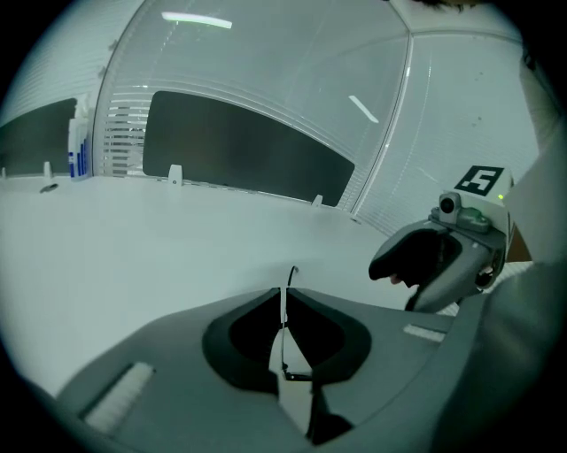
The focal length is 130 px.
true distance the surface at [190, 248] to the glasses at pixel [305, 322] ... No glasses visible.
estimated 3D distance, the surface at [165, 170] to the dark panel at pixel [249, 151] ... 256 mm.
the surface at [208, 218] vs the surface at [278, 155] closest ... The surface at [208, 218].
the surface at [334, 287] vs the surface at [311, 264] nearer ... The surface at [334, 287].
